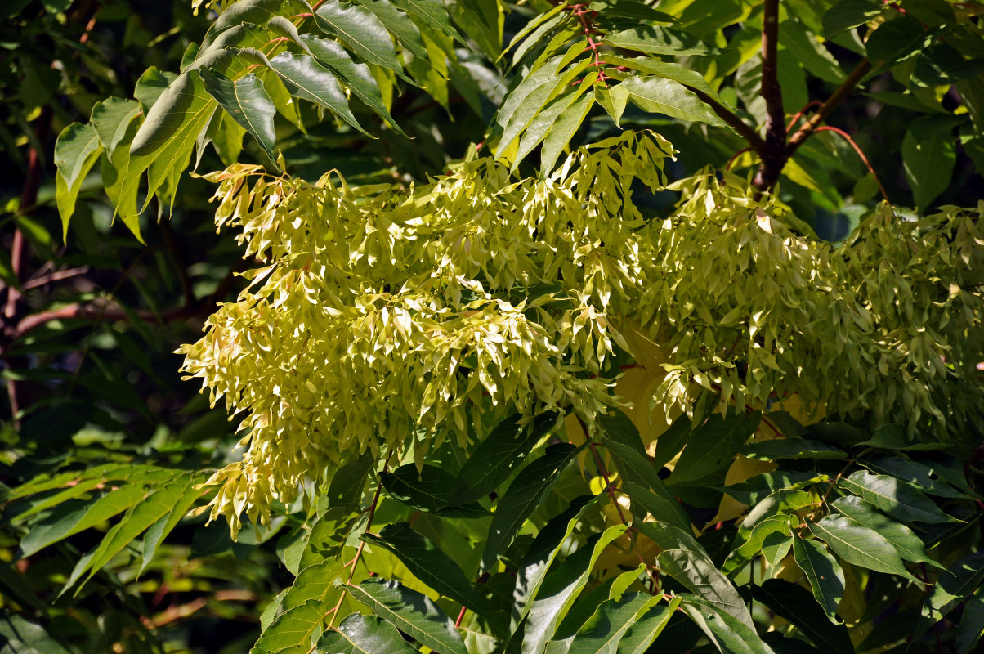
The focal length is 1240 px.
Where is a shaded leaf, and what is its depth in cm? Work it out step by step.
Pixel: (525, 499)
Edge pixels: (482, 566), (565, 443)
Apparent span = √((565 − 482)² + (566 − 443)²) = 148 px
Physical span ≈ 9.6 cm
Distance from the camera = focal length × physical span ÷ apparent span = 1240 × 9.6 ÷ 148 = 80.4 cm
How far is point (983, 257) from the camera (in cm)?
85.4
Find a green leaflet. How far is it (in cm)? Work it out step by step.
Pixel: (168, 137)
Edge pixels: (127, 226), (198, 73)
Apparent span = √((198 − 127)² + (226 − 73)²) = 169 px
Physical span ≈ 11.5 cm
Distance from the camera = focal length × physical span ÷ apparent span = 1240 × 11.5 ÷ 169 = 84.4 cm
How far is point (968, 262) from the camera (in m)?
0.851
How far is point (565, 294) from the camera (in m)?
0.871
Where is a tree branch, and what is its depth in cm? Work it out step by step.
Pixel: (828, 107)
Edge pixels: (786, 154), (869, 61)
Apparent span = √((869 − 786)² + (154 − 61)²) = 125 px
Physical span ≈ 11.3 cm
Distance from the camera = focal length × physical span ÷ apparent span = 1240 × 11.3 ÷ 125 = 112.1 cm
